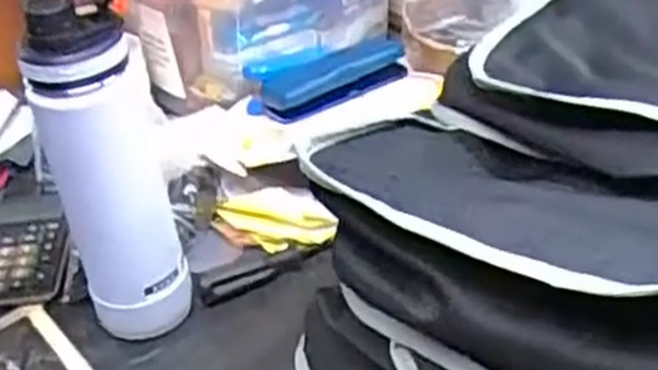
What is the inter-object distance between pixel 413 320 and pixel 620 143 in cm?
17.2

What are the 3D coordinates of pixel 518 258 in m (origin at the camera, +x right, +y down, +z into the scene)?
(0.093, 0.036, 0.431)

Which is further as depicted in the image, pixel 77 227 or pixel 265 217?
pixel 265 217

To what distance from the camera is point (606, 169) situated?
546mm

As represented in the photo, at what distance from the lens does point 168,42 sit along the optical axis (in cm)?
92.7

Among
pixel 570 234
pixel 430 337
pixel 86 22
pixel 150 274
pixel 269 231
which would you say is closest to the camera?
pixel 570 234

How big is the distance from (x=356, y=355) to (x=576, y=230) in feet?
0.723

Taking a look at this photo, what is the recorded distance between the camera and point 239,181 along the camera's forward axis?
2.675ft

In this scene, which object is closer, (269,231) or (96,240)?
(96,240)

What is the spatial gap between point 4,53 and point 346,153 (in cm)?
52.0

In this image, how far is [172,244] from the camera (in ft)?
2.190

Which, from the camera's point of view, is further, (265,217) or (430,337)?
(265,217)

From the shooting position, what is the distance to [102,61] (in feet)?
1.900

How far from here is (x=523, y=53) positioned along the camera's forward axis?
65.2cm

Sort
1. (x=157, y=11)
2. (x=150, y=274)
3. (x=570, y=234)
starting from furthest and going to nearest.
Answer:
(x=157, y=11), (x=150, y=274), (x=570, y=234)

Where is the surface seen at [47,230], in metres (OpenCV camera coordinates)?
(-0.248, 0.040, 0.800)

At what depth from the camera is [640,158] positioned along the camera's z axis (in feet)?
1.733

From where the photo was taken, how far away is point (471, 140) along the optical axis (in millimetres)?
616

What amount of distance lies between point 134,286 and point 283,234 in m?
0.149

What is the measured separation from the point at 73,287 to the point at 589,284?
471 millimetres

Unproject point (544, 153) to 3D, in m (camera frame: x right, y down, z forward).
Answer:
(0.144, -0.021, 0.583)

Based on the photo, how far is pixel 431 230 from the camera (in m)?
0.457

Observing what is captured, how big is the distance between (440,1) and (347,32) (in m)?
0.116
